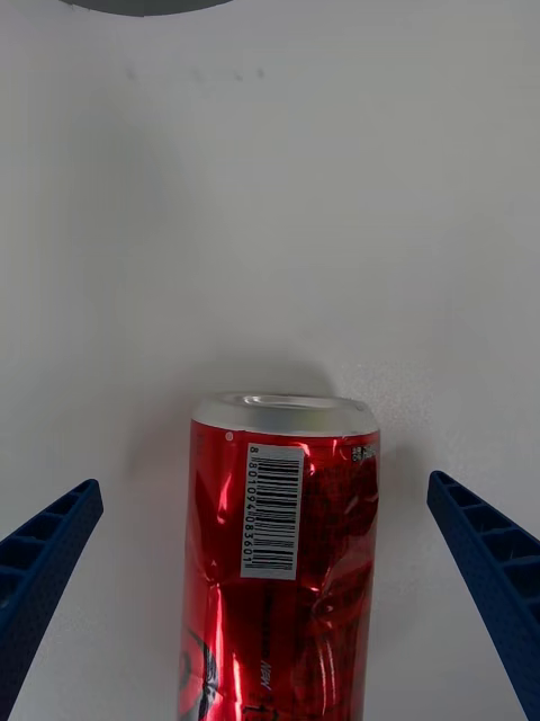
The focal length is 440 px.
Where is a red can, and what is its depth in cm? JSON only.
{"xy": [281, 563], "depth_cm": 10.3}
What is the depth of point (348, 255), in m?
0.154
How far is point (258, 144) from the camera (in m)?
0.154
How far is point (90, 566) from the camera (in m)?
0.147
